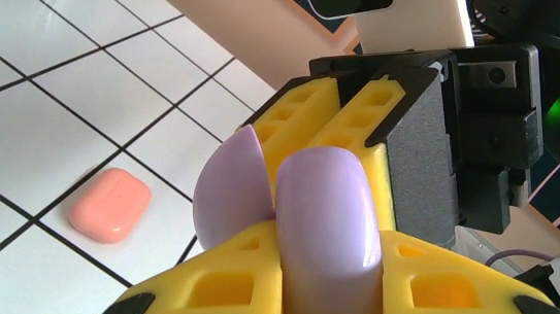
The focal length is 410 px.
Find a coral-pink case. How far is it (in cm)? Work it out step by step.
Position in the image: (107, 204)
Endpoints: (89, 236), (134, 176)
Size in pixels = sqrt((134 - 89)**2 + (236 - 176)**2) = 75 px
True size ~ 5.5 cm
Depth = focal length * true size / size in pixels = 410 * 5.5 / 75 = 30.1 cm
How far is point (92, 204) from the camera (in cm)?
29.0
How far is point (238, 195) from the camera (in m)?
0.091
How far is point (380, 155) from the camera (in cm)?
10.7
